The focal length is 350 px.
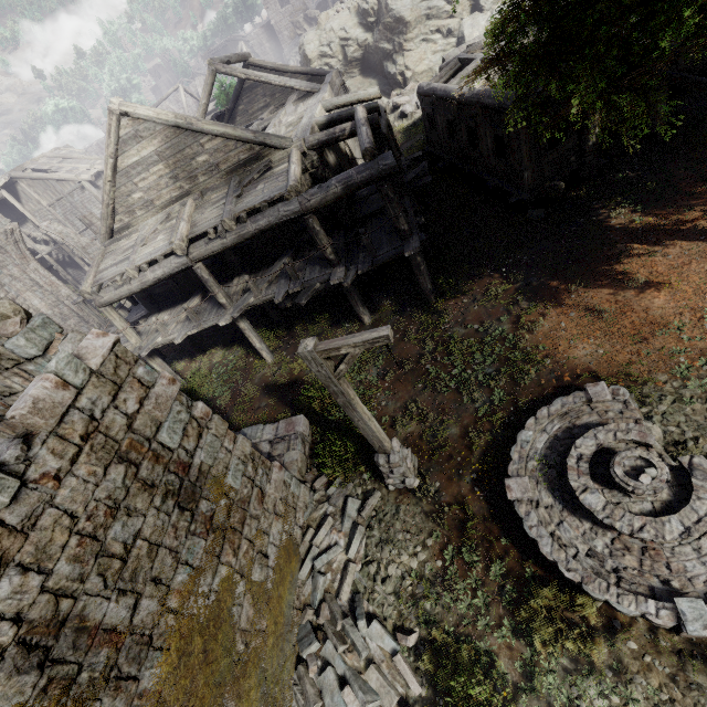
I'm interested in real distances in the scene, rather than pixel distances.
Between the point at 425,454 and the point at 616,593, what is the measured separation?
13.9 feet

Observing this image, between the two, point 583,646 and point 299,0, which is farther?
point 299,0

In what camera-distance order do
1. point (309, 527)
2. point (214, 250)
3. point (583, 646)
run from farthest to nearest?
point (214, 250), point (309, 527), point (583, 646)

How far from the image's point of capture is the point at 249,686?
5.82 metres

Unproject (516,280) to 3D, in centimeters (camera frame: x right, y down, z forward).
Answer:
(507, -229, 1100)

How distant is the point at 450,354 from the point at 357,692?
7790mm

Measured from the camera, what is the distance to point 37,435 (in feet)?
13.7

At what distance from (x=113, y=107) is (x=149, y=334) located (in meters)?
7.64

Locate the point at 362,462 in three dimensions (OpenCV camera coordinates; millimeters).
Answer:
(250, 2903, 9430)

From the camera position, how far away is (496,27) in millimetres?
9500

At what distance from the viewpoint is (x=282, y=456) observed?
10031mm

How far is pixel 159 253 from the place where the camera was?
1154 cm

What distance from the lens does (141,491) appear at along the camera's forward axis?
506 centimetres

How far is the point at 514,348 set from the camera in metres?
9.55

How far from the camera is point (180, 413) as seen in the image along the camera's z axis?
5.97m

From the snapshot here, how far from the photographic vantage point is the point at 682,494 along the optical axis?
5.76m

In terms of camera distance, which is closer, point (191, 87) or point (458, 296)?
point (458, 296)

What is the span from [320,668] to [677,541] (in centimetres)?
657

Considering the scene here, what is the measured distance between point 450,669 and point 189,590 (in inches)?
175

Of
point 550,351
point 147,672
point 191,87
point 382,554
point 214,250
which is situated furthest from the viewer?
point 191,87

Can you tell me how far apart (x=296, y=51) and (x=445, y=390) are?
57.7 m

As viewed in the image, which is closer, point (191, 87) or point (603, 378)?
point (603, 378)

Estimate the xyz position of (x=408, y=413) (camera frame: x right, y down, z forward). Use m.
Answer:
(1.51, 1.66, 9.74)
